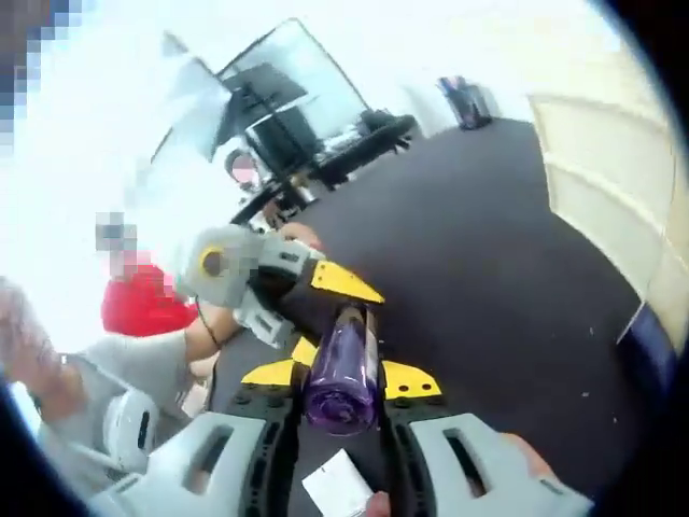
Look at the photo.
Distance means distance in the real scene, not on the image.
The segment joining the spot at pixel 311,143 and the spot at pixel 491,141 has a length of 92.0 centimetres.
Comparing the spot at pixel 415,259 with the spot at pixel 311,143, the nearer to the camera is the spot at pixel 415,259.
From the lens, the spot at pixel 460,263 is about 18.4 centimetres away.
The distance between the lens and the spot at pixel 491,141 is 31.0 centimetres.
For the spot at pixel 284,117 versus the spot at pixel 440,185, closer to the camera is the spot at pixel 440,185.
